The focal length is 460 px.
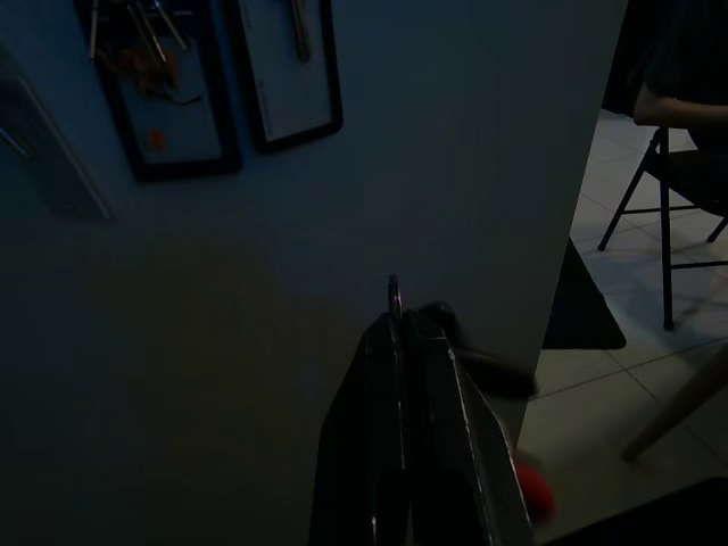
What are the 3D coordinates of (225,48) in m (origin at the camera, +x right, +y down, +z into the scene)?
(-0.077, -0.125, 0.251)

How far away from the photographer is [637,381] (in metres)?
1.097

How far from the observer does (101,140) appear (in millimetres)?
258

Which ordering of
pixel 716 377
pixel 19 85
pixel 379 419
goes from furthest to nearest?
pixel 716 377 > pixel 19 85 > pixel 379 419

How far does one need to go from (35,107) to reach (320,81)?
156 millimetres

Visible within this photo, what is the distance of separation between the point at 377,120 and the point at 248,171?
9.5 centimetres

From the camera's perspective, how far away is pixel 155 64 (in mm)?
243

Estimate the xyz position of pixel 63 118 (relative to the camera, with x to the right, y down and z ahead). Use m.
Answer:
(-0.164, -0.084, 0.245)

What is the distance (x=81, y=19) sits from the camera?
22.3 centimetres

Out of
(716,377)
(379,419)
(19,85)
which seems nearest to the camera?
(379,419)

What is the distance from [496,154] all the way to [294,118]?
0.557ft

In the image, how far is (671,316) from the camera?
3.958ft

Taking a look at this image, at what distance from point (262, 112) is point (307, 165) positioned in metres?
0.050

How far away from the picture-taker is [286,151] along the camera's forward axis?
11.90 inches

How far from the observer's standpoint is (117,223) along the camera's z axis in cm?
28.6

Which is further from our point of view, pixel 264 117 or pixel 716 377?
pixel 716 377

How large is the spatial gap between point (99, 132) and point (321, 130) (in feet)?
0.426

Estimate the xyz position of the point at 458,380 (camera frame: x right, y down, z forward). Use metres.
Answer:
(0.016, 0.019, 0.079)

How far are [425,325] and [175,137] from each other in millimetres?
231

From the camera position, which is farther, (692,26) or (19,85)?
(692,26)

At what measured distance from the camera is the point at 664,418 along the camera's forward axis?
844mm

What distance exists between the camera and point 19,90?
0.757ft

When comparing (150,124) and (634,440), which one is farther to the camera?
(634,440)
